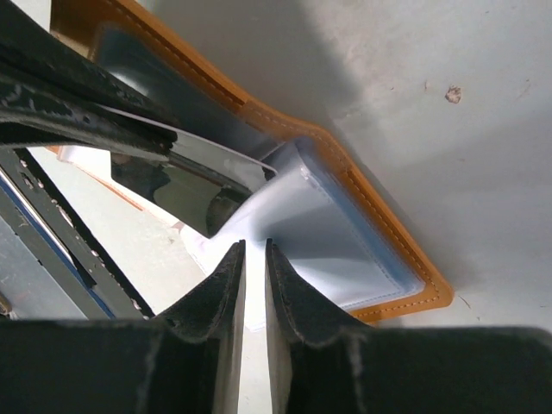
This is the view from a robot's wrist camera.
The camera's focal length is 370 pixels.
> Which one is farther, camera-wise: the card at pixel (191, 185) or the wallet at pixel (373, 207)?
The card
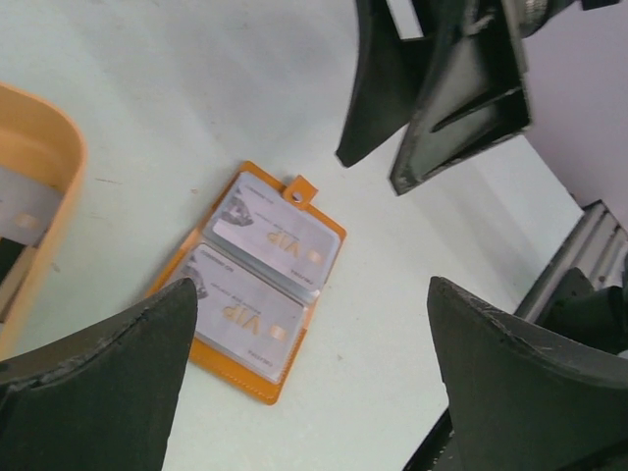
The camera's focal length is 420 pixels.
> Which one is farther, camera-wise: the orange tray at pixel (56, 129) or the spot at (595, 430)?
The orange tray at pixel (56, 129)
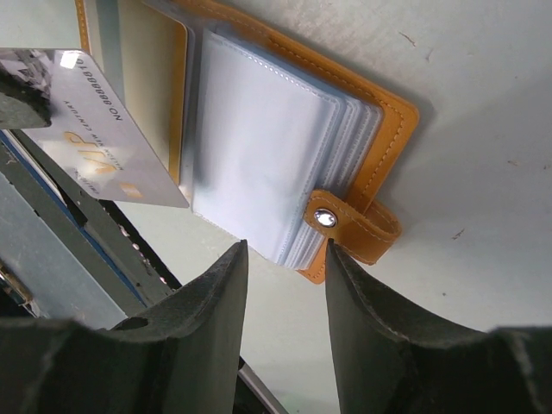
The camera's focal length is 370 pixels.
> Which one is farther, camera-wise: the spot at (40, 285) or the credit cards at pixel (106, 138)?
The spot at (40, 285)
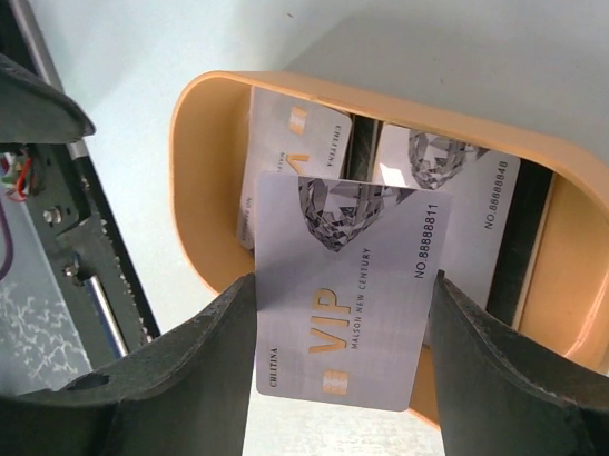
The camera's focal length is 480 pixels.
> Which one is farther, camera-wise: the oval orange tray at pixel (193, 175) or the spot at (86, 274)?
The spot at (86, 274)
